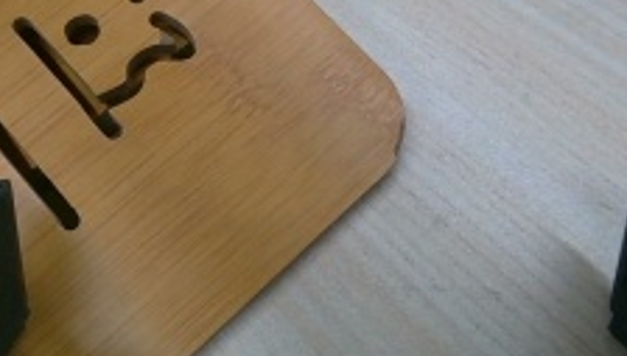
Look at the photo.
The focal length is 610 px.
Q: Work out how far pixel (337, 192) is from the camera's viewpoint.
A: 4.1 inches
Q: From where this photo was taken, how far away is pixel (244, 217)?
A: 4.0 inches
Q: Pixel (429, 298) is how far from the camera?
A: 4.0 inches
